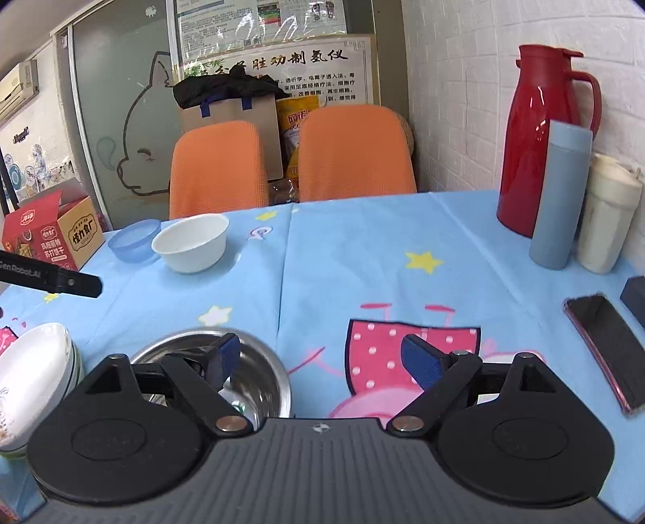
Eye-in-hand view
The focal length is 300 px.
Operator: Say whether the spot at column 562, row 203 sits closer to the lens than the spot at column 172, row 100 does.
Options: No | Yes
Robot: Yes
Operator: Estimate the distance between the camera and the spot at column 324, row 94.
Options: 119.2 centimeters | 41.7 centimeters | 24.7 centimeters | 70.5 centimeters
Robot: 119.2 centimeters
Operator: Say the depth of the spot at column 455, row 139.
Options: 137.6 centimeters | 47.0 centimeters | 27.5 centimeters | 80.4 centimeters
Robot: 80.4 centimeters
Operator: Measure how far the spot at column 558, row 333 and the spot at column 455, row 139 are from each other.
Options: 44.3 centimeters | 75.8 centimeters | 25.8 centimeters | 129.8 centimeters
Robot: 75.8 centimeters
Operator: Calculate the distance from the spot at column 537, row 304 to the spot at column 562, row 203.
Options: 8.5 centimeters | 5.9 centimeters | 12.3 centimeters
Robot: 12.3 centimeters
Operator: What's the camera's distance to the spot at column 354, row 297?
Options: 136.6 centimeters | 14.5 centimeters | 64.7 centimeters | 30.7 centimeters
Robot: 30.7 centimeters
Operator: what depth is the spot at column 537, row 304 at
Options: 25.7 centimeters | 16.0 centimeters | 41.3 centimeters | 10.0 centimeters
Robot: 25.7 centimeters
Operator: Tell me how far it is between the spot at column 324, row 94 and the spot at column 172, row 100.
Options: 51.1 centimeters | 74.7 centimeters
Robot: 74.7 centimeters
